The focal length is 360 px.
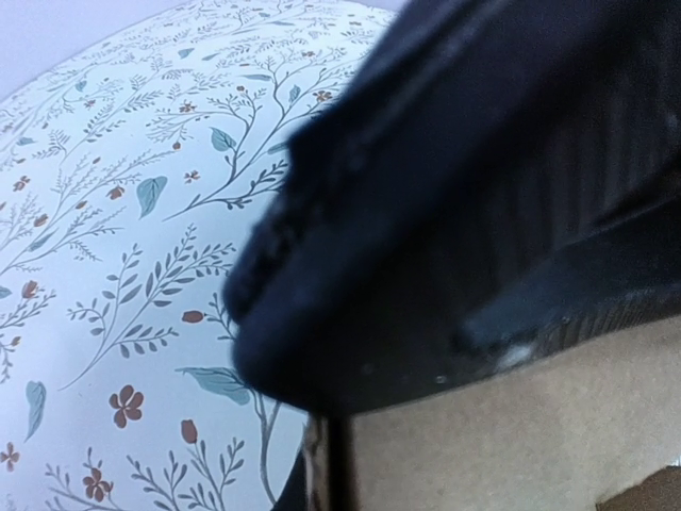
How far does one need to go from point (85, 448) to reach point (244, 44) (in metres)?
0.375

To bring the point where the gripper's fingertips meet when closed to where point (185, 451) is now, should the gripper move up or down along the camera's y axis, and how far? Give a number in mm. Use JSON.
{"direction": "down", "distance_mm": 21}

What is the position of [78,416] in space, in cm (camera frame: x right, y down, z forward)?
(-10.7, 6.8, 11.2)

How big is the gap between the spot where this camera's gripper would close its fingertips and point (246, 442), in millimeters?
44

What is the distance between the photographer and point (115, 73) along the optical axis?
0.976 feet

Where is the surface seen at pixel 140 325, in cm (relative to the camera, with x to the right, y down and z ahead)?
(-8.6, 3.3, 14.1)

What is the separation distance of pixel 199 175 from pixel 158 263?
0.213 feet

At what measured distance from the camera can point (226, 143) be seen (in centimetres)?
22.0

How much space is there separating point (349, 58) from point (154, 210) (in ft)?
0.784

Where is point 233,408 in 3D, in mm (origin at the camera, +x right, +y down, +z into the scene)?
(-39, 59, 124)

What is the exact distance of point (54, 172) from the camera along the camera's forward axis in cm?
20.1

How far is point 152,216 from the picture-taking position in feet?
0.589

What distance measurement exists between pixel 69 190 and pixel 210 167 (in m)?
0.100

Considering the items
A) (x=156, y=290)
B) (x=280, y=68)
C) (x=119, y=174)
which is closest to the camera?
(x=156, y=290)

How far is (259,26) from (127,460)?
0.445 meters

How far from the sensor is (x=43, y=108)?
262 millimetres

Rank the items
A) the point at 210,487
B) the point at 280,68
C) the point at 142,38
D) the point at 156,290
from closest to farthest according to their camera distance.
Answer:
the point at 210,487, the point at 156,290, the point at 280,68, the point at 142,38

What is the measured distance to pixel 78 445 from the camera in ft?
0.343

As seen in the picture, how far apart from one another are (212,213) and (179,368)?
8.4cm

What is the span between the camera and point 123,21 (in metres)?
0.396

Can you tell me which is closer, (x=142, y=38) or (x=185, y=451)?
(x=185, y=451)

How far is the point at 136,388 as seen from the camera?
0.124m

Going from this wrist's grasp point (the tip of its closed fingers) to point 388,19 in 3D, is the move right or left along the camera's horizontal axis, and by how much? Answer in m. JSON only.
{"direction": "right", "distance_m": 0.068}

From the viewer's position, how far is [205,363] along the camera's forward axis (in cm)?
13.3

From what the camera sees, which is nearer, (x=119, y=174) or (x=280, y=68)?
(x=119, y=174)

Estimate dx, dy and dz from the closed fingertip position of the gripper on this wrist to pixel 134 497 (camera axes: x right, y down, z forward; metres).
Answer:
(-0.075, 0.038, 0.004)

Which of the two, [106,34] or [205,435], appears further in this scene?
[106,34]
